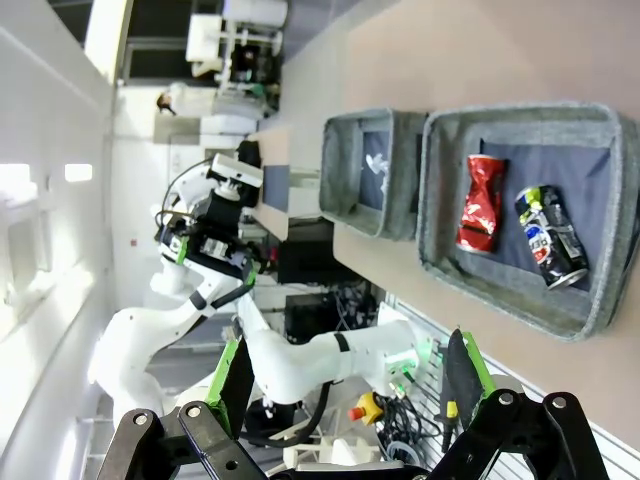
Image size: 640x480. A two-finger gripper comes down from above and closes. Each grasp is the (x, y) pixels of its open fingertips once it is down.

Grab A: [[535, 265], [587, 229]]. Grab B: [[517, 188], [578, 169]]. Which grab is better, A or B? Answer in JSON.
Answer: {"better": "A", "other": "slips"}

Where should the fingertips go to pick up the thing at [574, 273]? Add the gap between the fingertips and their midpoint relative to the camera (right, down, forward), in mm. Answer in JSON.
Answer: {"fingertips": [[532, 261], [584, 224]], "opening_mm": 83, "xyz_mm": [263, -6, 342]}

